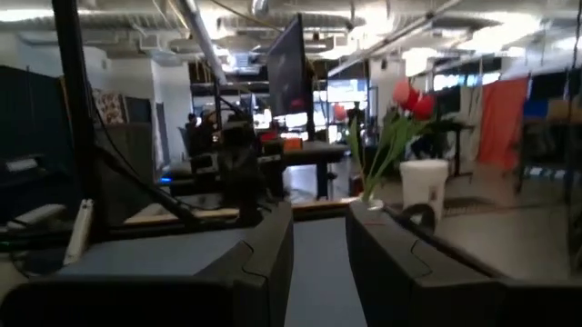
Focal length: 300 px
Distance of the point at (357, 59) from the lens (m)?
The point at (357, 59) sits about 5.45m away.
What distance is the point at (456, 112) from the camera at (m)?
Roughly 5.00m.
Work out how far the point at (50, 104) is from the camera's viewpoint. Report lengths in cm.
The depth is 289cm.
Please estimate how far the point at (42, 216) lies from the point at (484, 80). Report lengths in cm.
Estimated: 595cm.
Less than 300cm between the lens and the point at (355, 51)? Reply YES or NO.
NO.
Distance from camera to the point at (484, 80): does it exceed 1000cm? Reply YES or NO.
NO.
